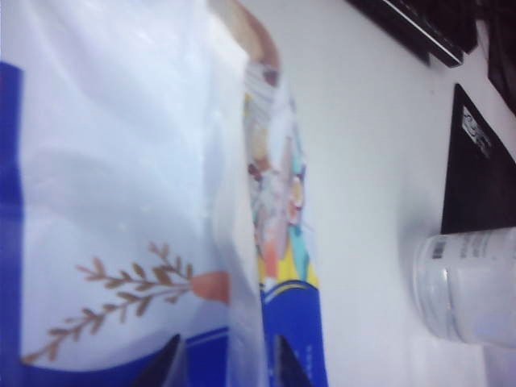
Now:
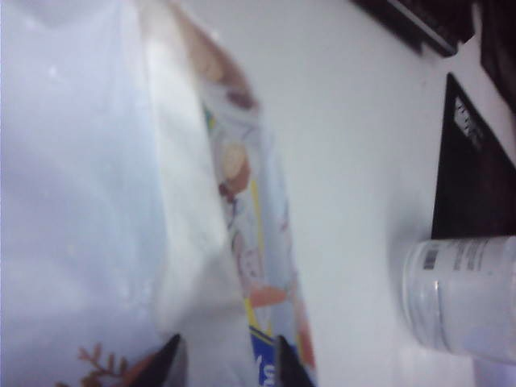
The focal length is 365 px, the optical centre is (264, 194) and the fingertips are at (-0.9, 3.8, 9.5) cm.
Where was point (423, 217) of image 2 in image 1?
[433, 214]
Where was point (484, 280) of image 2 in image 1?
[490, 266]
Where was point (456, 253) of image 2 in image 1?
[463, 243]
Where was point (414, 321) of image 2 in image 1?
[425, 310]
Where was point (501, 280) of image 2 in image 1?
[503, 263]
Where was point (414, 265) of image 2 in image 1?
[423, 258]
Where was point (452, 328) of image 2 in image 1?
[464, 315]
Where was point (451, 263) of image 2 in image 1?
[458, 251]
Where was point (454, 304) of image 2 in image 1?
[464, 291]
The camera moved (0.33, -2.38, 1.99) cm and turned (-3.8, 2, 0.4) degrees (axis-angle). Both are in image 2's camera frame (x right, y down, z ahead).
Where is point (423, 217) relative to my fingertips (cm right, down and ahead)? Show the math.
Match in image 1: (433, 214)
Lens distortion: small
Corrected for the turn = (433, 214) rotated by (3.8, -2, -0.4) degrees = (418, 189)
Shift in y = 189 - 217 = -28 px
Pixels from centre = 189 - 194 = -5 px
Depth = (focal length * move down - pixels from centre * move ahead) / shift = (365 * (-2.38) - (-5) * 1.99) / (-28) = (-868.7 - (-9.95)) / (-28) = -858.75 / (-28) = 30.7 cm
Right of the camera = (x - centre x) * depth / focal length = (423 - 264) * 30.7 / 365 = 13.4 cm
Down from the camera = (y - centre y) * depth / focal length = (217 - 194) * 30.7 / 365 = 1.9 cm
Offset = (right, down, depth) - fingertips = (13.4, 1.9, 30.7) - (-0.9, 3.8, 9.5) = (14.3, -1.9, 21.2) cm
Would closing now pinch that exact spot? no
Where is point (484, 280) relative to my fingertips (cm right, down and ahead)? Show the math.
Match in image 1: (490, 266)
Lens distortion: small
Corrected for the turn = (490, 266) rotated by (3.8, -2, -0.4) degrees = (471, 238)
Shift in y = 238 - 280 = -42 px
Pixels from centre = 238 - 194 = 44 px
Depth = (focal length * move down - pixels from centre * move ahead) / shift = (365 * (-2.38) - 44 * 1.99) / (-42) = (-868.7 - 87.56) / (-42) = -956.26 / (-42) = 22.8 cm
Right of the camera = (x - centre x) * depth / focal length = (484 - 264) * 22.8 / 365 = 13.7 cm
Down from the camera = (y - centre y) * depth / focal length = (280 - 194) * 22.8 / 365 = 5.4 cm
Offset = (right, down, depth) - fingertips = (13.7, 5.4, 22.8) - (-0.9, 3.8, 9.5) = (14.6, 1.6, 13.3) cm
Would closing now pinch that exact spot? no
